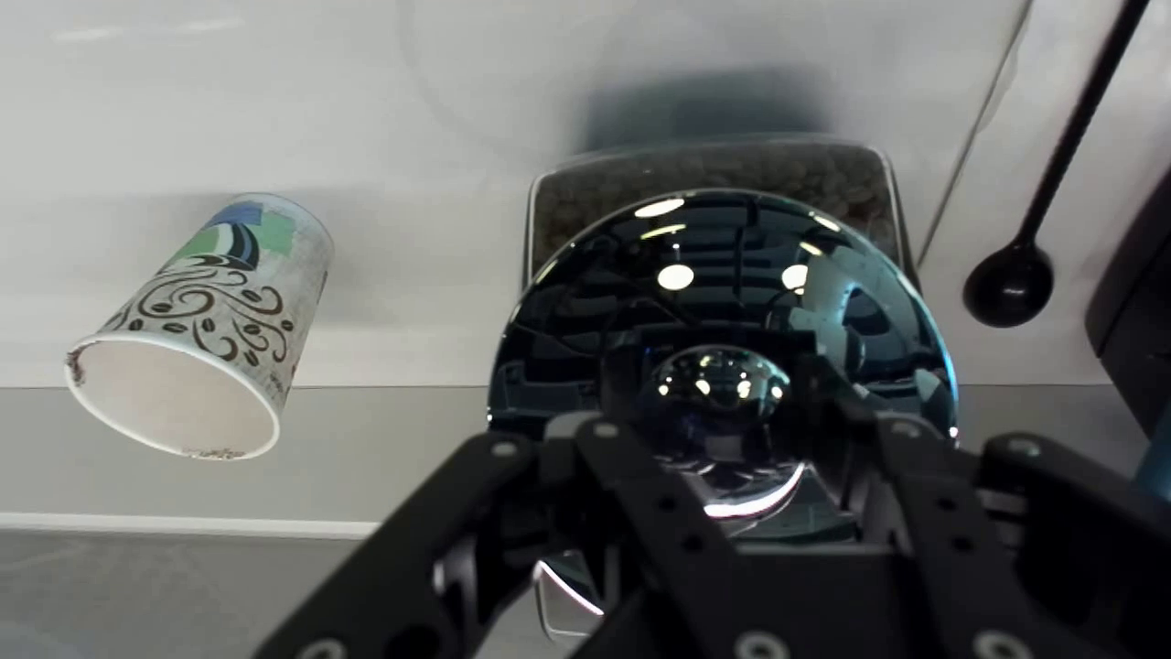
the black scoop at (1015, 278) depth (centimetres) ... 33.9
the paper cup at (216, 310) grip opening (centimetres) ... 8.0
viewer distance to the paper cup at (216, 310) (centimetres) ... 28.6
